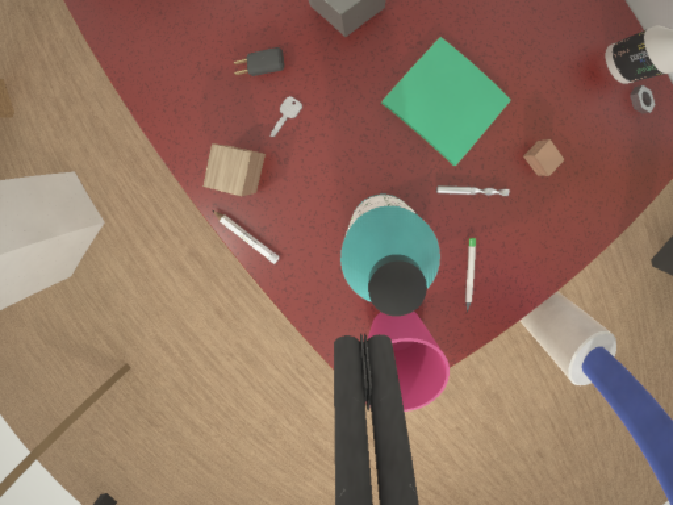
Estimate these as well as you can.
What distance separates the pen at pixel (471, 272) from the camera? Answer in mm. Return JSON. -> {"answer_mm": 336}
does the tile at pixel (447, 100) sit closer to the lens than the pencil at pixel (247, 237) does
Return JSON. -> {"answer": true}
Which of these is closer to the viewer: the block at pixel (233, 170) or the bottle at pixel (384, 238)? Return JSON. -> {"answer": "bottle"}
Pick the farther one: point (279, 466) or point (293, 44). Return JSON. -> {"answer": "point (279, 466)"}
